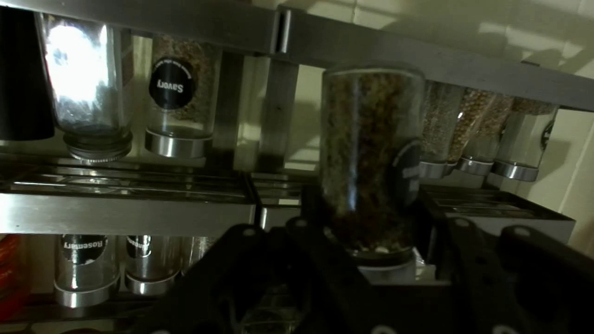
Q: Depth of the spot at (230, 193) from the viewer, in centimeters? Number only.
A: 26.7
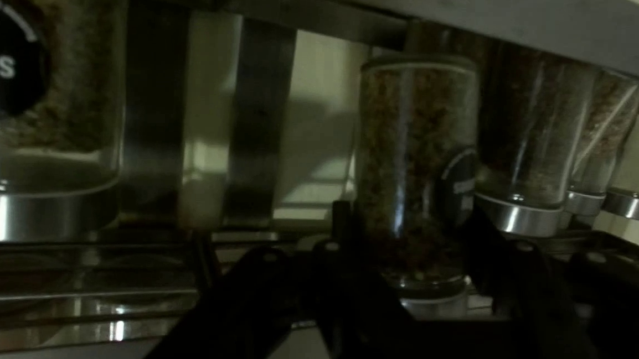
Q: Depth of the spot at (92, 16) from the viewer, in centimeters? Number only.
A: 10.8
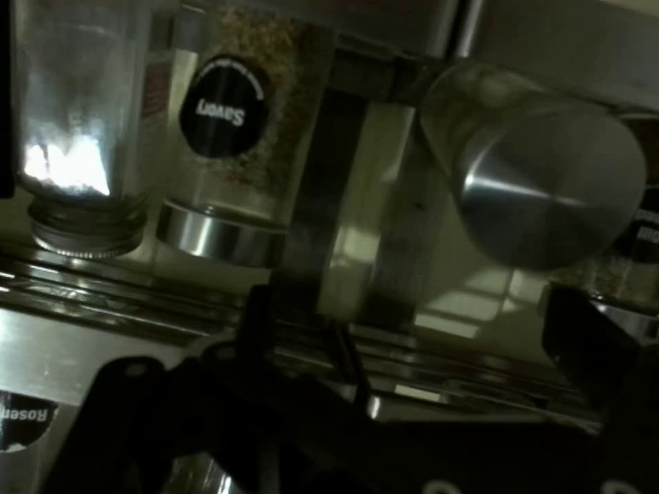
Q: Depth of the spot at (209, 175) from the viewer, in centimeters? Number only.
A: 15.8
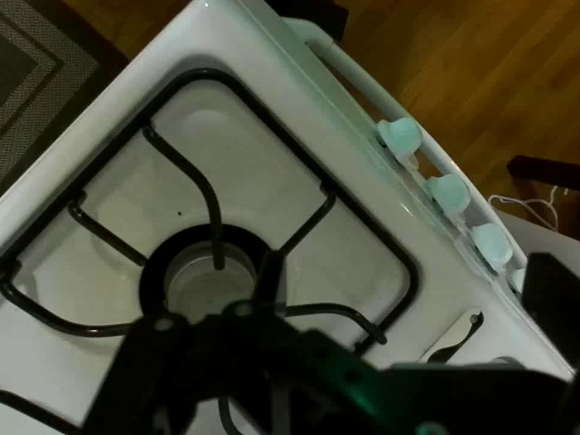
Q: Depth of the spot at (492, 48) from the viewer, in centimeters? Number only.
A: 114.5
